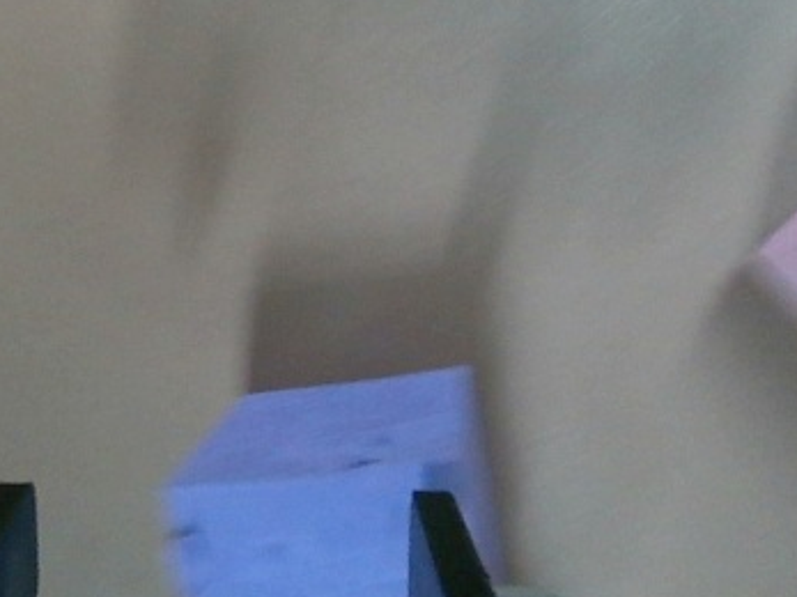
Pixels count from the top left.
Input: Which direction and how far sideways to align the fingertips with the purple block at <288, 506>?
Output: Right by 1.2 cm.
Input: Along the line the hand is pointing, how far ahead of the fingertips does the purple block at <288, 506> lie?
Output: 0.9 cm.
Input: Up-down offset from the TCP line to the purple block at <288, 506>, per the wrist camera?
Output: Up by 0.6 cm.
